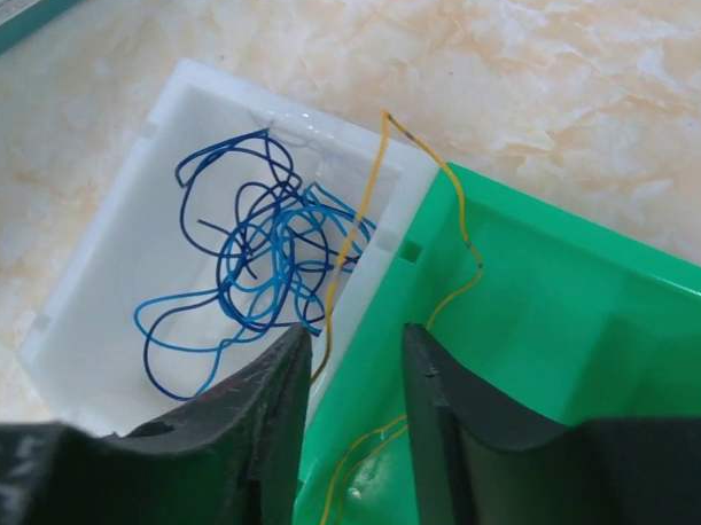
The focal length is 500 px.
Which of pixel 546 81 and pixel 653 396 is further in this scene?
pixel 546 81

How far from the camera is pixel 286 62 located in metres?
0.290

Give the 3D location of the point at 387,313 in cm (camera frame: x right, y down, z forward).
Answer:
(1.3, 1.7, 17.0)

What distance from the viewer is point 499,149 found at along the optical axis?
25.1 cm

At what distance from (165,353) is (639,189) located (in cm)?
24.5

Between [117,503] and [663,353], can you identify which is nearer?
[117,503]

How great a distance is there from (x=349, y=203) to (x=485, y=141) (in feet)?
0.291

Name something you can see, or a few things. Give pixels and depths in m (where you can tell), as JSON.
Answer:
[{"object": "green plastic bin", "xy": [596, 316], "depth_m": 0.223}, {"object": "thin yellow wire strand", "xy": [367, 195]}]

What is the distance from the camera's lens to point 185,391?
0.253 meters

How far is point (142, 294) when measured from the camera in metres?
0.235

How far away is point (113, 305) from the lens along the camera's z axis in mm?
224

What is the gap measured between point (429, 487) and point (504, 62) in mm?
236

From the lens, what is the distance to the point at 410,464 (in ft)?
0.758

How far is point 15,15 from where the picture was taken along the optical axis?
312 millimetres

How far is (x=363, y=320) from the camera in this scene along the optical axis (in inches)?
6.74

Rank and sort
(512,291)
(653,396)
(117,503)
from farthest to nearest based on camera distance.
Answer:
(512,291) → (653,396) → (117,503)

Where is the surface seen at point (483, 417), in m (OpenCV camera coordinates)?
(0.021, 0.024, 0.077)

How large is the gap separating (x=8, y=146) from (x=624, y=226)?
370mm
